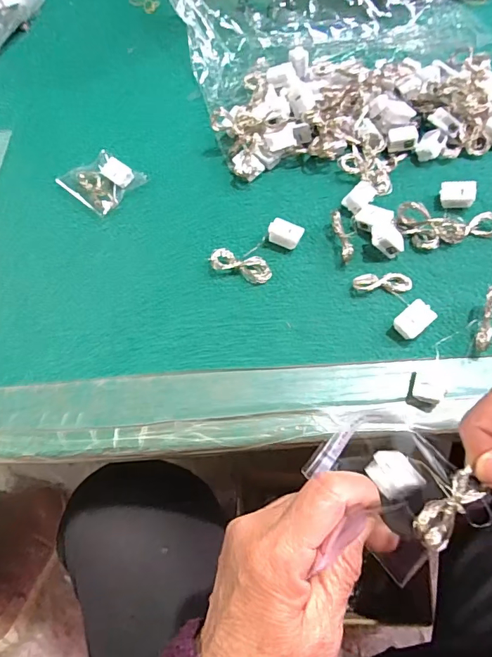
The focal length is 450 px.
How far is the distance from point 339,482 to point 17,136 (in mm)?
482

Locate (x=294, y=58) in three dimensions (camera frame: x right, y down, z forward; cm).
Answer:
(5.2, -28.9, 47.6)

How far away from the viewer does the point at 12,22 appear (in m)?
0.55

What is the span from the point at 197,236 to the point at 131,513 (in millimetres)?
247

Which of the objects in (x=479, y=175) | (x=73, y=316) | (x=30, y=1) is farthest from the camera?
(x=30, y=1)

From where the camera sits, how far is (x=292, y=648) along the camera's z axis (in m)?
0.19

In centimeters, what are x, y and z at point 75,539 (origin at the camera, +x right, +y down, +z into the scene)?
(-15.0, 18.5, 39.1)

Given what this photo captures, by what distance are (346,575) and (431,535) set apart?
4.9 cm

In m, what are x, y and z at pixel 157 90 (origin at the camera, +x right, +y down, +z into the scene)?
(-0.100, -0.268, 0.502)

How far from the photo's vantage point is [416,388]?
1.040 feet

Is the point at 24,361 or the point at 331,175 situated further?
the point at 331,175

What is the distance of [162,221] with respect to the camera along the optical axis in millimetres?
415

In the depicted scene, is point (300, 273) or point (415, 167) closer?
point (300, 273)

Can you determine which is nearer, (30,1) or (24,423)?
(24,423)

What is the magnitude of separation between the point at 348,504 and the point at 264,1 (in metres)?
0.55

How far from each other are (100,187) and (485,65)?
1.231 ft

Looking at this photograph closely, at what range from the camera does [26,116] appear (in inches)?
19.39

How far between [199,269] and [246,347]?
85 mm

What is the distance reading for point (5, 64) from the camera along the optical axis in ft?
1.78

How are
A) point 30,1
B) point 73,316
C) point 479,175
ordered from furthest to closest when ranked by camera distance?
point 30,1, point 479,175, point 73,316

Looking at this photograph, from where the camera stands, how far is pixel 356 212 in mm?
391

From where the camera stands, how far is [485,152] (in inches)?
16.54

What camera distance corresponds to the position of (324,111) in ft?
1.36
